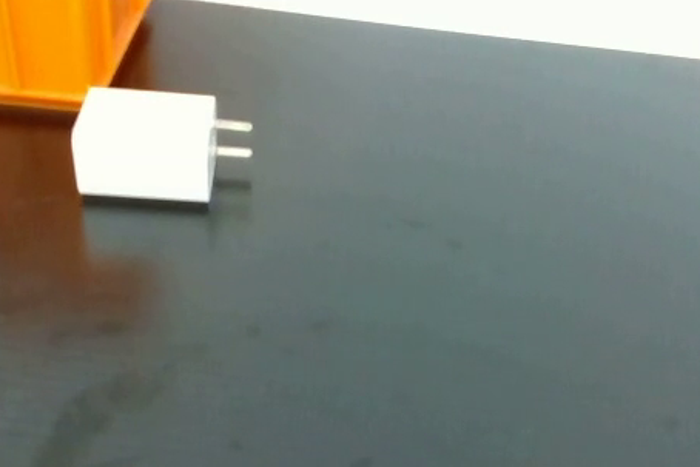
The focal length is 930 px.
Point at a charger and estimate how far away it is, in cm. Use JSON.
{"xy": [144, 147], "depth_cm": 36.8}
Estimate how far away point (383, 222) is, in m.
0.391
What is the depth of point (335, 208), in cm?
39.6
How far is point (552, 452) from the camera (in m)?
0.300
